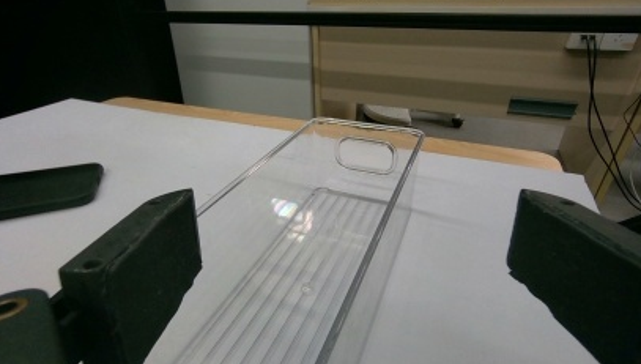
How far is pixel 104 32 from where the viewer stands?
4.531 ft

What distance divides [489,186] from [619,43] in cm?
113.4

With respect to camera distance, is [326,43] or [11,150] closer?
[11,150]

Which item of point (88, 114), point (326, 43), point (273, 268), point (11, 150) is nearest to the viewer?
point (273, 268)

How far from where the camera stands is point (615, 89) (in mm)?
1130

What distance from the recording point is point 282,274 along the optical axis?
0.790ft

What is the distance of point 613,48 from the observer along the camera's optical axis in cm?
106.4

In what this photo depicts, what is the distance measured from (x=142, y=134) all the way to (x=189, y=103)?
4.980 ft

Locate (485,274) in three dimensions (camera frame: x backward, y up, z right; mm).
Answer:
(-236, -65, 115)

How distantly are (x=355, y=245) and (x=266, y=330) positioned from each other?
3.73 inches

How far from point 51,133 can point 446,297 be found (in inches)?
22.17

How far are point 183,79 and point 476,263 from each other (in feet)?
6.174

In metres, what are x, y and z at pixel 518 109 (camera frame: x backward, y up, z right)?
(-1.281, 0.274, 0.750)

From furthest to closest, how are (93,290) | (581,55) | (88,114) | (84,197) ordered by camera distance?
(581,55), (88,114), (84,197), (93,290)

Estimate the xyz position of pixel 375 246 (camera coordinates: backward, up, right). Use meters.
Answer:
(-0.158, -0.030, 0.025)

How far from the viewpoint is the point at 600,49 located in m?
1.077

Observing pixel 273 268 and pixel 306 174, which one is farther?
pixel 306 174

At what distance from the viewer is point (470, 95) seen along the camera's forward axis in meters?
1.325

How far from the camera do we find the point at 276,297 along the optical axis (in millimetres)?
224

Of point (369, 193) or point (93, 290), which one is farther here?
point (369, 193)

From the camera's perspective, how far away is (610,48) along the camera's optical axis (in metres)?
1.066

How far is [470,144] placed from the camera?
0.466 m

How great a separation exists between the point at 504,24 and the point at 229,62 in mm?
1205
